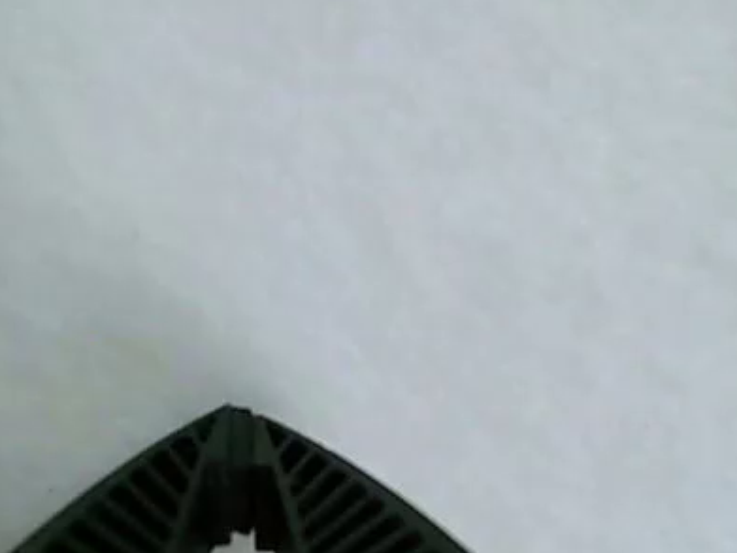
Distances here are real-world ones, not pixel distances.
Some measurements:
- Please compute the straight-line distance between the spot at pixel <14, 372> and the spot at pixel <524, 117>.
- about 8.2 centimeters
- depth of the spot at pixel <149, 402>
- about 12.3 centimeters
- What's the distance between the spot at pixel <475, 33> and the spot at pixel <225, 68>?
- about 3.3 centimeters
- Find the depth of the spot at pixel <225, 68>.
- about 11.6 centimeters
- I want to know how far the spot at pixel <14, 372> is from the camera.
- about 12.3 centimeters
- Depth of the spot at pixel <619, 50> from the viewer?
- about 11.4 centimeters
